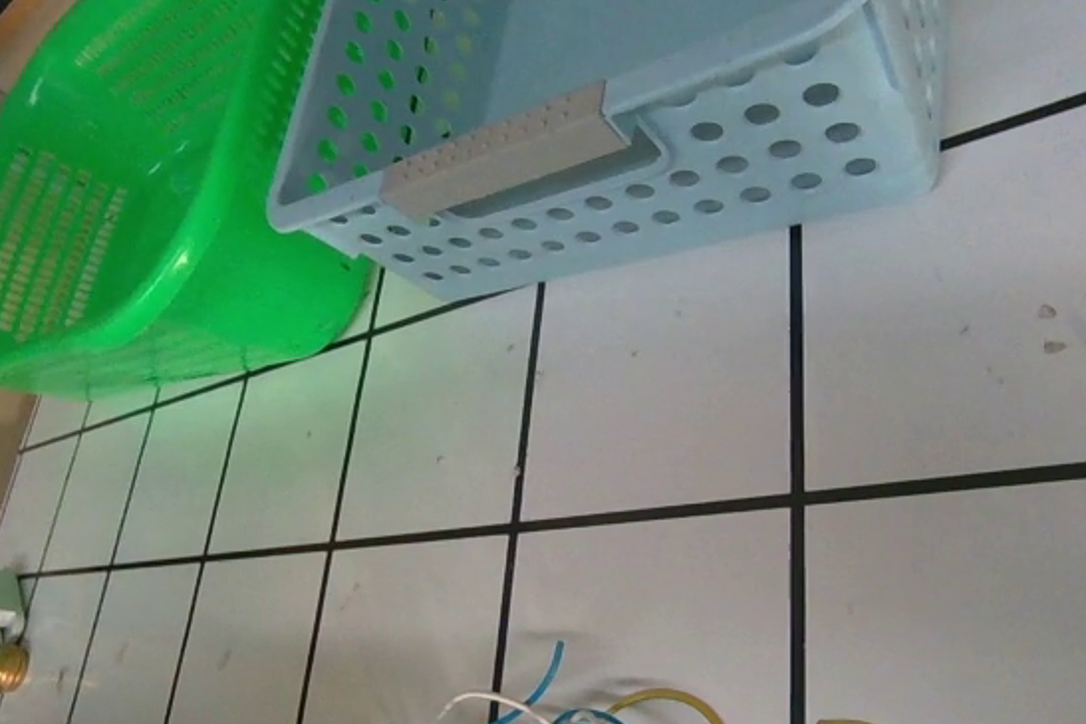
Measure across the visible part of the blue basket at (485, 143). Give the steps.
True span ≈ 21.1 cm
Opposite edges: (284, 147), (938, 147)
Span in pixels = 938 - 284 = 654 px
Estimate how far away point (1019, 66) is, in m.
0.212
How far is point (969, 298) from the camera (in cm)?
20.1
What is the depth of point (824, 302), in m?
0.226
